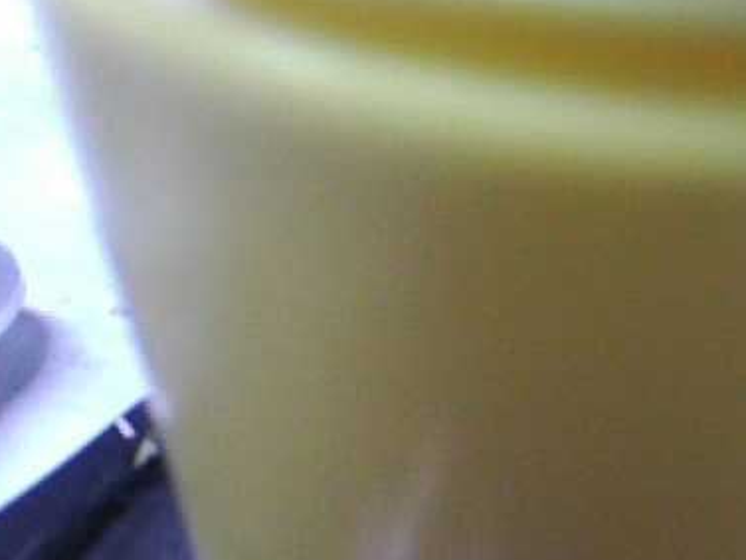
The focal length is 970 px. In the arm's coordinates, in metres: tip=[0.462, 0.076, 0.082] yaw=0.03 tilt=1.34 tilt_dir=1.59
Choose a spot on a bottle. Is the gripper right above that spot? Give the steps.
Bottle: pixel (602, 333)
Spot straight below the gripper: (502, 456)
Gap right in the picture ≈ 0.008 m
Gap up in the picture ≈ -0.014 m, after correcting for the viewing angle (in raw pixels, the point is above the landing spot)
Picture right, in the arm's axes = (cos(yaw), sin(yaw)) = (cos(0.03), sin(0.03)) = (1.000, 0.030)
Picture up, in the arm's axes = (-sin(yaw), cos(yaw)) = (-0.030, 1.000)
Move = gap right × picture right + gap up × picture up = 0.008 × (1.000, 0.030) + (-0.014) × (-0.030, 1.000) = (0.008, -0.014) m
Target = tip + move = (0.462, 0.076) + (0.008, -0.014) = (0.470, 0.062) m
Distance to move = √(0.008² + (-0.014)²) = 0.016 m
Lined up (within 0.02 m)? 0.016 < 0.02, so yes
